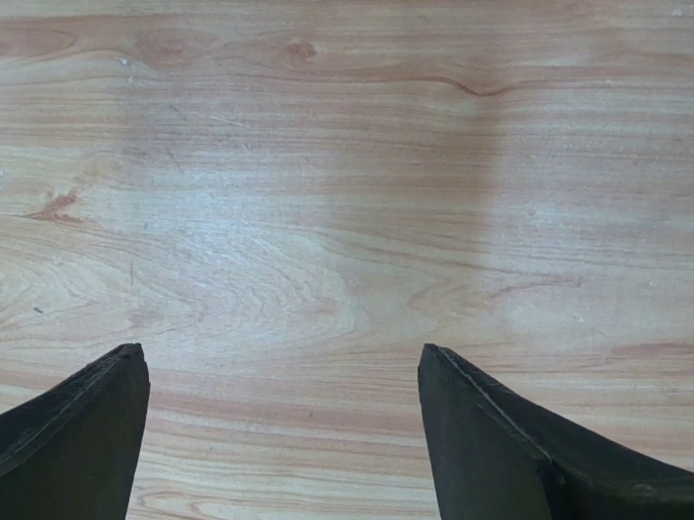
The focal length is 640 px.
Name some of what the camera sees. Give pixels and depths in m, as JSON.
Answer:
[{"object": "grained wooden table", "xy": [282, 112], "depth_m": 0.220}]

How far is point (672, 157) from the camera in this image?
211 millimetres

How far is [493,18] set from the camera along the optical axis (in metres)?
0.206

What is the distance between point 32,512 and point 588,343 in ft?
0.641

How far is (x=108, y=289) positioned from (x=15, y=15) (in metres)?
0.106

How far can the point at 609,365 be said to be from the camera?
230 mm

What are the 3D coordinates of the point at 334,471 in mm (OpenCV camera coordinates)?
(-6, 85, 253)

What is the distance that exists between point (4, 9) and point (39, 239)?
0.279ft

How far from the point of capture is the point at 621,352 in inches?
8.99

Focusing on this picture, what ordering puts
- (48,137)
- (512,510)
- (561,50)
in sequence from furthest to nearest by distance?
(48,137) → (561,50) → (512,510)

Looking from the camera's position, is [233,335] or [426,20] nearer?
[426,20]

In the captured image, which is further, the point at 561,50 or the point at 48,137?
the point at 48,137

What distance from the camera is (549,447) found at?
0.087m

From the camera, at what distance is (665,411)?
232mm

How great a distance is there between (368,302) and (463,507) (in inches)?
4.91

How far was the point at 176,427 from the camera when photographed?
10.12 inches

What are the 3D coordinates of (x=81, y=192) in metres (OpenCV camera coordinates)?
(-0.102, -0.026, 0.236)

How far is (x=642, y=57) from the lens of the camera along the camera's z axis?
20.5cm
